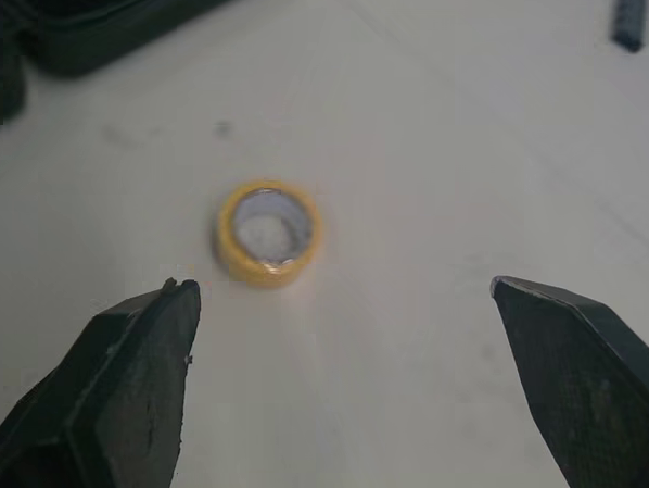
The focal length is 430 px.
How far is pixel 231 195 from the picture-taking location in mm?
199

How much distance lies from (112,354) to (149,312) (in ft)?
0.041

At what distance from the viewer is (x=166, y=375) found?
0.076m

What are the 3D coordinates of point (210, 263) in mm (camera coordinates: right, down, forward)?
(-51, 9, 189)

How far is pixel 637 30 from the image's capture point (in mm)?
375

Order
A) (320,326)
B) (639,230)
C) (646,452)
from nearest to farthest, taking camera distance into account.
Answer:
(646,452) < (320,326) < (639,230)

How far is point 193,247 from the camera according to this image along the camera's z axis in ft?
0.625

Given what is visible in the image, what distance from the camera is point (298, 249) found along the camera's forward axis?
20.3cm

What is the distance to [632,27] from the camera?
1.232 feet

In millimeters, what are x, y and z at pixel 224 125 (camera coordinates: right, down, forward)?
(-53, -62, 222)

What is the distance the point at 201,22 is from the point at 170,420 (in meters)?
0.241

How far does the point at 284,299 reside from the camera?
7.55 inches

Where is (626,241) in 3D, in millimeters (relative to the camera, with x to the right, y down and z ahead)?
(188, -1, 265)

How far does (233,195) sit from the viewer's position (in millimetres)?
199

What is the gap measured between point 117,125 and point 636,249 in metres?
0.307

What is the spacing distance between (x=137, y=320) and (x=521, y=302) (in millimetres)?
74

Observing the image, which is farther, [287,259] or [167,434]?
[287,259]

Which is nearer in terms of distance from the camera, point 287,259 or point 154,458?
point 154,458

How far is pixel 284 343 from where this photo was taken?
18.1 centimetres

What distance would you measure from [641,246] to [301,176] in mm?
219

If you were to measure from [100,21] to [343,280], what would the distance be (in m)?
0.172

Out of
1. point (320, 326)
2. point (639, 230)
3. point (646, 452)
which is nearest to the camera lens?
point (646, 452)

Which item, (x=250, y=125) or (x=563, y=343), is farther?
(x=250, y=125)
